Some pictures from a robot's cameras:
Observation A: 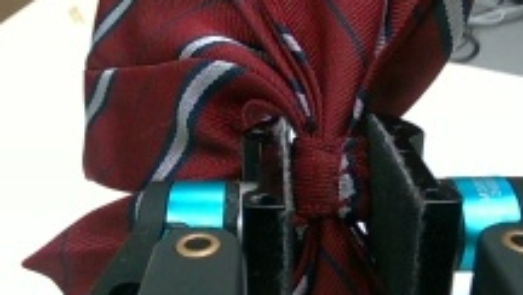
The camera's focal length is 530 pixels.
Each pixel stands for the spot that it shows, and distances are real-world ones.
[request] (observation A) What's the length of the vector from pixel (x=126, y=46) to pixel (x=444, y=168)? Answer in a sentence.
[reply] The distance is about 20.5 cm.
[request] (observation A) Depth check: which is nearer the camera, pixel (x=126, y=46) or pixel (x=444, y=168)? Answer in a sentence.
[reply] It looks like pixel (x=126, y=46) is nearer.
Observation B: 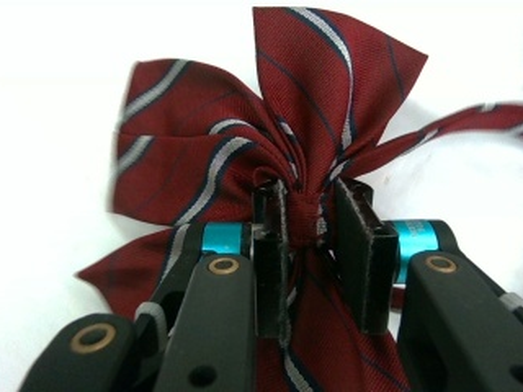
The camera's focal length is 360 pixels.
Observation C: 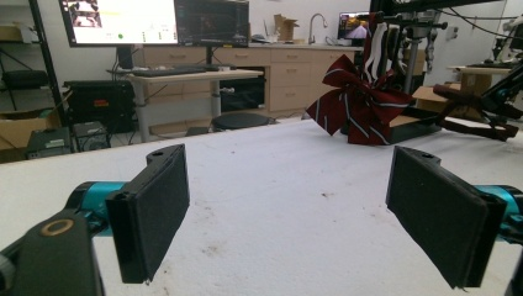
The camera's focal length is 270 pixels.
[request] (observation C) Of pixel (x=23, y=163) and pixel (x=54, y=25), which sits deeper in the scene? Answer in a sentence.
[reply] That's pixel (x=54, y=25).
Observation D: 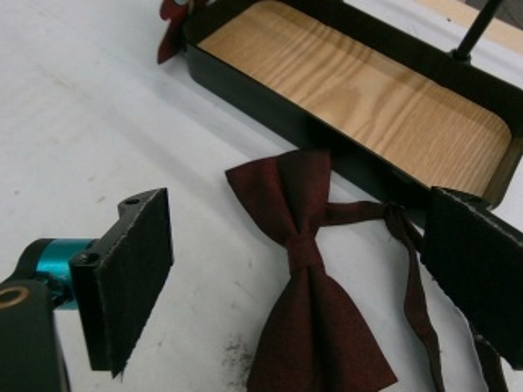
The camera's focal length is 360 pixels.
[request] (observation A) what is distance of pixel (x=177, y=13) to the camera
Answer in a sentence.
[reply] Its depth is about 12.1 cm.
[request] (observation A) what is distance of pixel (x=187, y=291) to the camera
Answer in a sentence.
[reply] That's 6.0 cm.
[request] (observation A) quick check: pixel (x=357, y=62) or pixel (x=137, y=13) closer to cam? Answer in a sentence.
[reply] Pixel (x=357, y=62) sits closer.
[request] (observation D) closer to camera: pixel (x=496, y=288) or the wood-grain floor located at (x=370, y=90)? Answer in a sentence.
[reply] Pixel (x=496, y=288) is closer.
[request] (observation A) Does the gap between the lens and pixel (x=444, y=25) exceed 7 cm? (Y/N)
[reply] Y
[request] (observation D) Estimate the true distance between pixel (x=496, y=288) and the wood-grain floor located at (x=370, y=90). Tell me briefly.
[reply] Straight line: 17.0 cm.
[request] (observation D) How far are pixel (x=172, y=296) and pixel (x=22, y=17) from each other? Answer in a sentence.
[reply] They're about 23.3 cm apart.
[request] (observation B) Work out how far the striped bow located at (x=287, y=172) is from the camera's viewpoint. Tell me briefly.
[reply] Approximately 10.3 cm.
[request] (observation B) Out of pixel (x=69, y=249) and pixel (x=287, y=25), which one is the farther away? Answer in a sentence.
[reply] Pixel (x=69, y=249) lies farther out.
